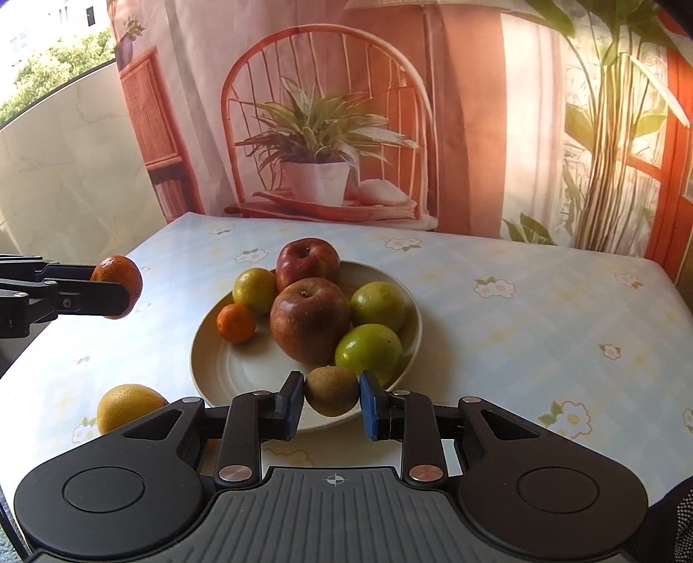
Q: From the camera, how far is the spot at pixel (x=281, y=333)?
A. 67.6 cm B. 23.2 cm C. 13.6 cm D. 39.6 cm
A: B
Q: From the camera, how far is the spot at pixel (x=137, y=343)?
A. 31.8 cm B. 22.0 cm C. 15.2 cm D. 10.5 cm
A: A
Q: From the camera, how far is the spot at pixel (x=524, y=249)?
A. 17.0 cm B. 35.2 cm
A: B
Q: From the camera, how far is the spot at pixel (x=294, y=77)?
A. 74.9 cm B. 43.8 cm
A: B
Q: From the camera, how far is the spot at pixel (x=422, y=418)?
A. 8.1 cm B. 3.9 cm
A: A
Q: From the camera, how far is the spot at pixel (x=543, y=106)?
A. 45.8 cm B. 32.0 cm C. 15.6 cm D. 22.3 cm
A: B
